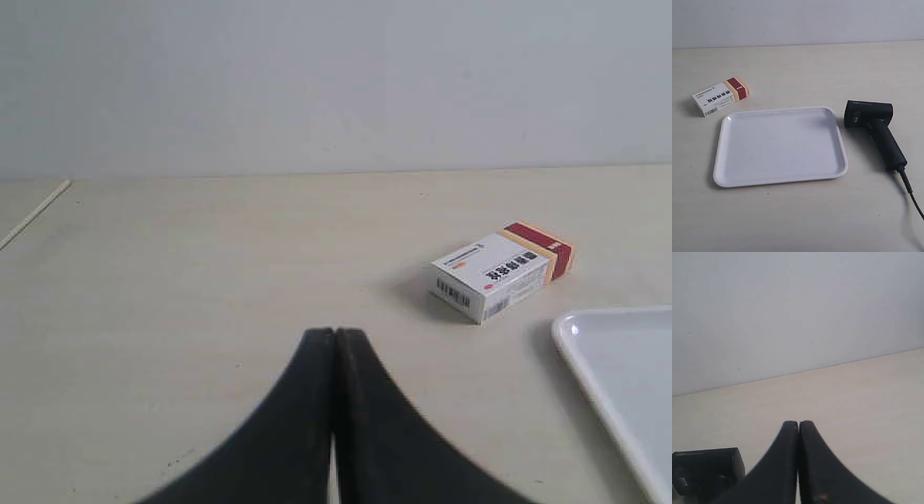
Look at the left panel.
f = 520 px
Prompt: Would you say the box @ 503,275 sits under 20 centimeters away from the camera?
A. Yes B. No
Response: B

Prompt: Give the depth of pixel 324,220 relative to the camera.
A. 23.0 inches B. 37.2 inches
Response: A

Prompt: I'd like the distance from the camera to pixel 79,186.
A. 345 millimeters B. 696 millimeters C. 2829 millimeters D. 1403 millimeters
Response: B

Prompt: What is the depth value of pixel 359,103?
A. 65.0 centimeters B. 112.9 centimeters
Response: A

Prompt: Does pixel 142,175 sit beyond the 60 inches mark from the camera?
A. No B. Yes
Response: A

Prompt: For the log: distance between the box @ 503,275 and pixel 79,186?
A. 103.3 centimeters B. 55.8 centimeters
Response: B

